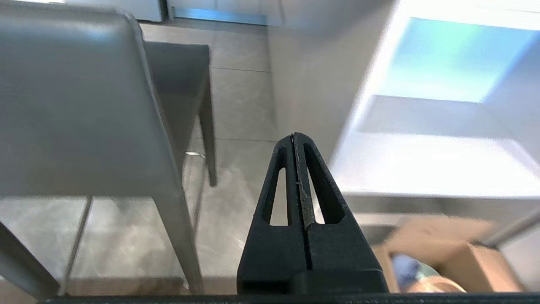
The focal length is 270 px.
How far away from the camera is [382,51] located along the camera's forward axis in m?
0.300

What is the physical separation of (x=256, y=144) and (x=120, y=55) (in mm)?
970

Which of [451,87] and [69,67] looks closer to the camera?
[69,67]

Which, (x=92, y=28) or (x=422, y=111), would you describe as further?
(x=422, y=111)

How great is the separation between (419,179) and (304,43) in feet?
1.376

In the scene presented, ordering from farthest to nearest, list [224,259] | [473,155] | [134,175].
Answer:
[224,259] → [473,155] → [134,175]

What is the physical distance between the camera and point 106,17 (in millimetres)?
221

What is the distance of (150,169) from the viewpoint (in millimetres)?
341

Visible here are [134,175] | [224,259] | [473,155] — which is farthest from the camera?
[224,259]

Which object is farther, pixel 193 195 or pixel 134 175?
pixel 193 195

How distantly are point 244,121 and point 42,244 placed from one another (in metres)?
0.855

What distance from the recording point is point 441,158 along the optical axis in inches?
24.22

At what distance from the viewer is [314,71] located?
1.851 feet

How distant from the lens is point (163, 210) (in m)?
0.417

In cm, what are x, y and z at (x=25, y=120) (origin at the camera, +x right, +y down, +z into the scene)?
(-24.9, -3.4, 27.4)

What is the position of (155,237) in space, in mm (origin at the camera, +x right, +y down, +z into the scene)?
(-374, 269, 883)

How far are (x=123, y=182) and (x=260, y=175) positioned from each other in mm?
765

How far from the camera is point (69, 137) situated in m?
0.293

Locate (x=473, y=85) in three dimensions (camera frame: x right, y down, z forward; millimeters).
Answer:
(548, -186, 732)

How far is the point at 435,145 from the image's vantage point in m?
0.640

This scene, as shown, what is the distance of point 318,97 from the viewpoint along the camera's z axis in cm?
52.7

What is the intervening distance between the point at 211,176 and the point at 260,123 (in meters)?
0.422

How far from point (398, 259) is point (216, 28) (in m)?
1.752
